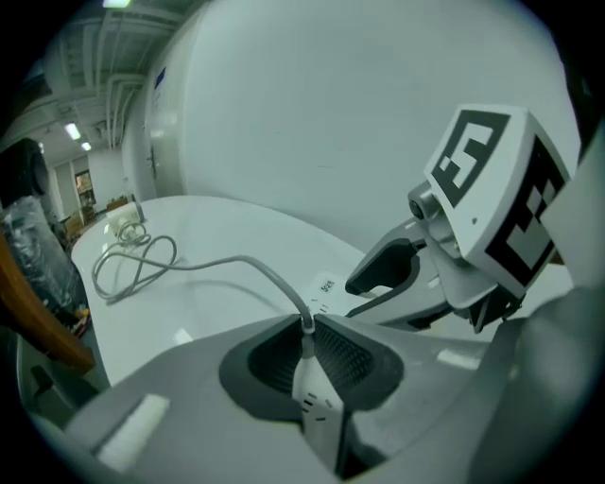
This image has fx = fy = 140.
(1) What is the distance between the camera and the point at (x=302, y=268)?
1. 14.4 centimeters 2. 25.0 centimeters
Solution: 2.
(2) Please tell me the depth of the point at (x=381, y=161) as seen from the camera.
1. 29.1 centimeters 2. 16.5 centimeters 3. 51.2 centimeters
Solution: 1.
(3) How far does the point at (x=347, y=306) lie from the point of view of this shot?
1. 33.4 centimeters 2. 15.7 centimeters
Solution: 2.
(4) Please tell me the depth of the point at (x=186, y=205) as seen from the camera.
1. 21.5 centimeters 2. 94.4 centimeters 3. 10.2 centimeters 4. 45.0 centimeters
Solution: 4.
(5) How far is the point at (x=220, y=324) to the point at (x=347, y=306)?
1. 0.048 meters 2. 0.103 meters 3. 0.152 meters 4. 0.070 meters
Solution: 3.
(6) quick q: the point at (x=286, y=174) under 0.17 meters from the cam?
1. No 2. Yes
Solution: 1.
